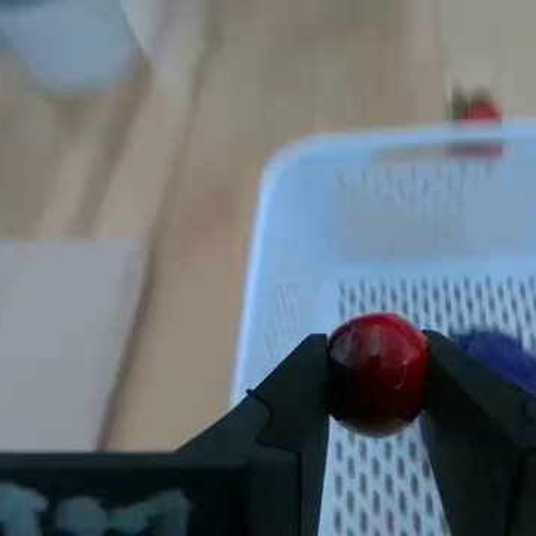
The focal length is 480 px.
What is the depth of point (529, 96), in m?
0.33
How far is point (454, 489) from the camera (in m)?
0.08
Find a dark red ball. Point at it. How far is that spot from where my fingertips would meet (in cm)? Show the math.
Where the fingertips would meet: pixel (372, 352), depth ≈ 10.9 cm
Dark red ball: pixel (377, 347), depth ≈ 9.0 cm
Forward = object depth − fingertip depth = 9.0 − 10.9 = -1.9 cm
Right of the fingertips ≈ -0.1 cm
Down from the fingertips ≈ -0.4 cm
Total distance = √(forward² + right² + down²) = √((-1.9)² + (-0.1)² + (-0.4)²) = 1.9 cm
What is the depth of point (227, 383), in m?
0.24
